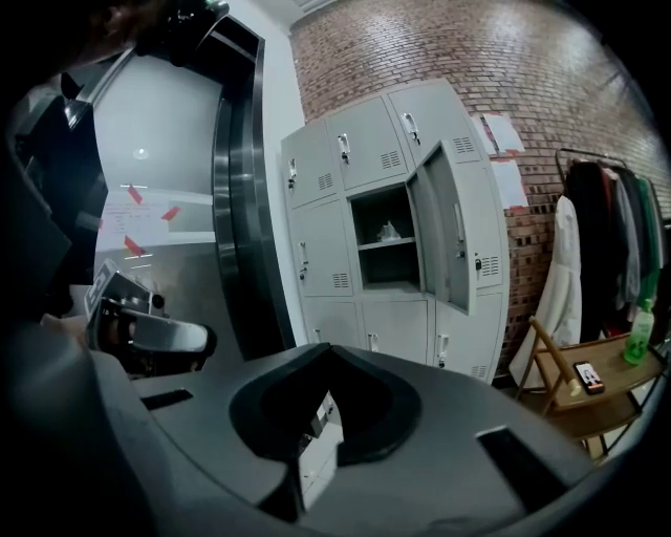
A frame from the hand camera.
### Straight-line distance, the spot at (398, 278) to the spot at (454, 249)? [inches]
21.7

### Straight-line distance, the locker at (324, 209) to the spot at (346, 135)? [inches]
14.0

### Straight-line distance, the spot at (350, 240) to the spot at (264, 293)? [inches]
17.6

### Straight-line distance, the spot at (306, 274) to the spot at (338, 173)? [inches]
19.4

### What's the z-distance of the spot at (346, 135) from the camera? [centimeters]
58.9

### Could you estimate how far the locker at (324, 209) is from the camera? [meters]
0.688

